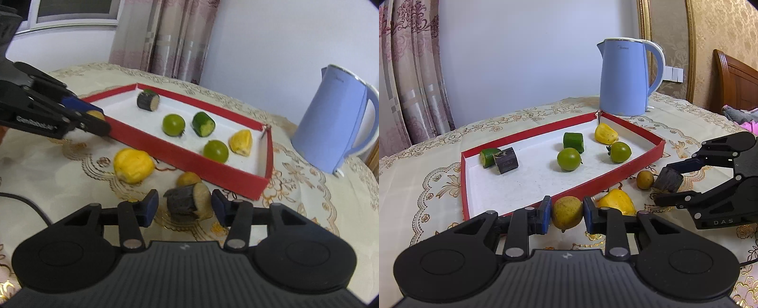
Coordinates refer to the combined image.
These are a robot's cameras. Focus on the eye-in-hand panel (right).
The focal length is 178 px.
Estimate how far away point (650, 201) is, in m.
0.212
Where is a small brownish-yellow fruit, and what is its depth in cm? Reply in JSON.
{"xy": [645, 180], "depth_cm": 22.2}
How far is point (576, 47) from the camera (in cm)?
91.2
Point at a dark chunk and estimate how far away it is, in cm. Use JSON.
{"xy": [506, 160], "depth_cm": 26.0}
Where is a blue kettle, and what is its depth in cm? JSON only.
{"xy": [624, 78], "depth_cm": 43.9}
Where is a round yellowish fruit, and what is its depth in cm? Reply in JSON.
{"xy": [567, 212], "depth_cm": 12.8}
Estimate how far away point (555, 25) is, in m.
0.829
